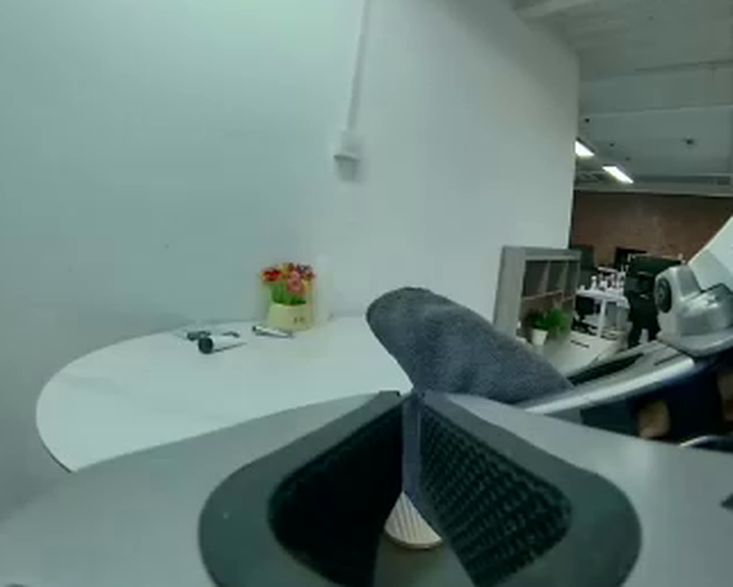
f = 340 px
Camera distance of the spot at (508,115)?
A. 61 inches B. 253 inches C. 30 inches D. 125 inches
A
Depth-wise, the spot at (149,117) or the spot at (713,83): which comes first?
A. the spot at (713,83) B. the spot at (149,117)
B
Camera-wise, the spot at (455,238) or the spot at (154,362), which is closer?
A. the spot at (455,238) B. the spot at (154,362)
B
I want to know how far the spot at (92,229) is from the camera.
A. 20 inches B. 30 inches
B
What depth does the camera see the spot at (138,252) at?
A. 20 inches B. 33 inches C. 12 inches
B
